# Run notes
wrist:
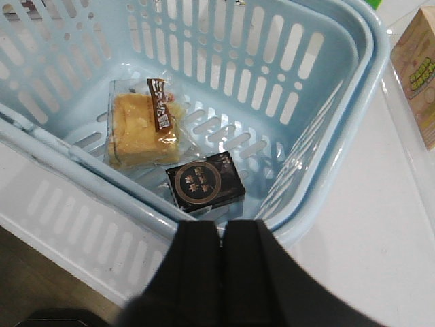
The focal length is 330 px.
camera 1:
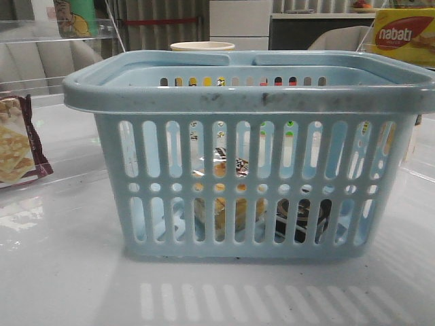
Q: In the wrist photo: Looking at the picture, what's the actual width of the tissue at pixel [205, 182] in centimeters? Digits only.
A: 7
